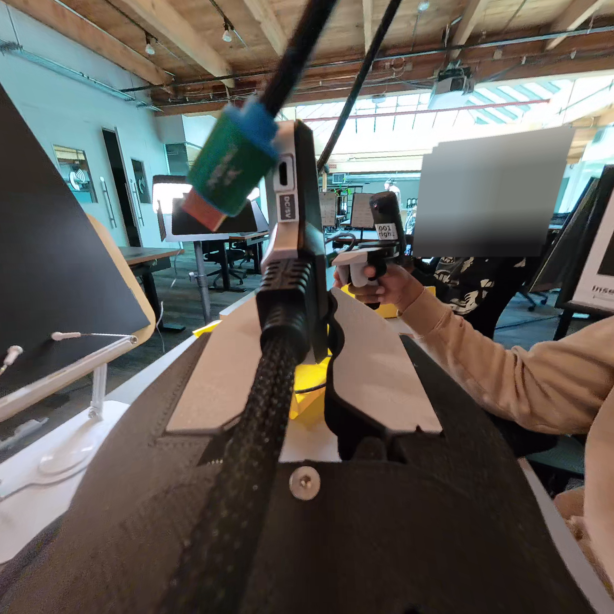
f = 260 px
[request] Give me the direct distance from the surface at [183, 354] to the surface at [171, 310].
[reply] 3.21 metres
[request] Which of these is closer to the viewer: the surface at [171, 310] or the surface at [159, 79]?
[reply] the surface at [171, 310]
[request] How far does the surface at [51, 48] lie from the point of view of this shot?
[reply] 3.39 metres
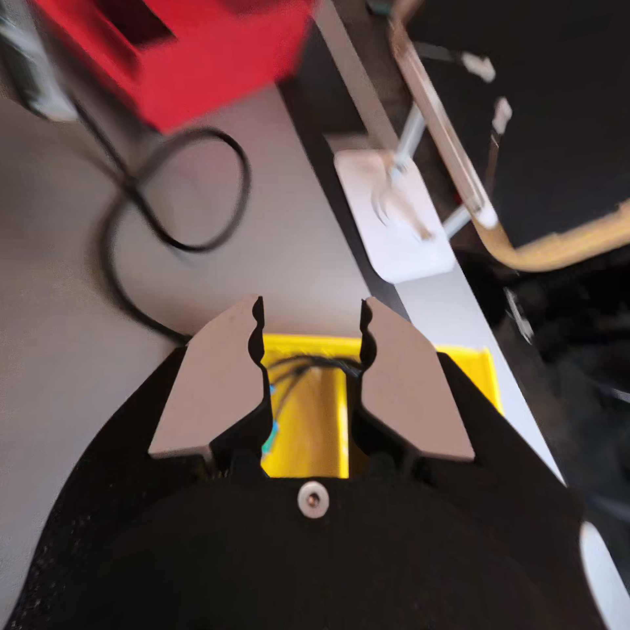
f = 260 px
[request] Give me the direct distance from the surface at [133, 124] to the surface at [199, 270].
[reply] 0.22 metres
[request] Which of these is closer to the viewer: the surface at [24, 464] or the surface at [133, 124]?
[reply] the surface at [24, 464]
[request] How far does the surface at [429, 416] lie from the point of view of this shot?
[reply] 0.07 metres
